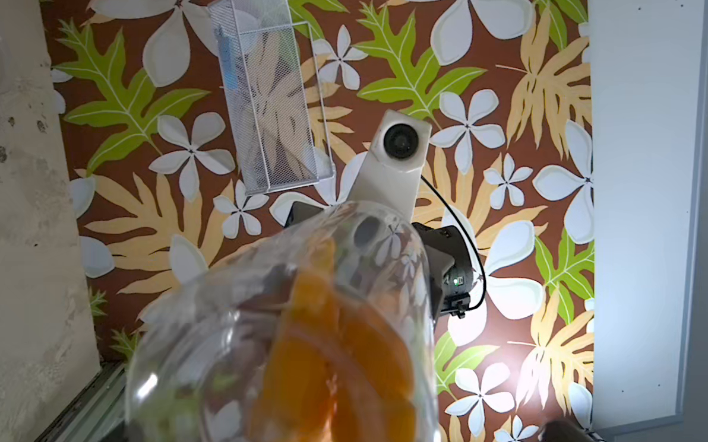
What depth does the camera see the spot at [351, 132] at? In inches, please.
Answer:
Roughly 28.5 inches.
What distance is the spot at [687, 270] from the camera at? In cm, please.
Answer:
Roughly 90.6 centimeters.
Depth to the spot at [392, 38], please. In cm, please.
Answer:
Roughly 71.8 centimeters.
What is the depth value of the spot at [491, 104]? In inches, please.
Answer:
Roughly 29.7 inches.
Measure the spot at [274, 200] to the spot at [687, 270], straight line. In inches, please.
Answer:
Roughly 36.1 inches.
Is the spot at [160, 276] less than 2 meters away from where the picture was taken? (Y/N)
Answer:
Y.
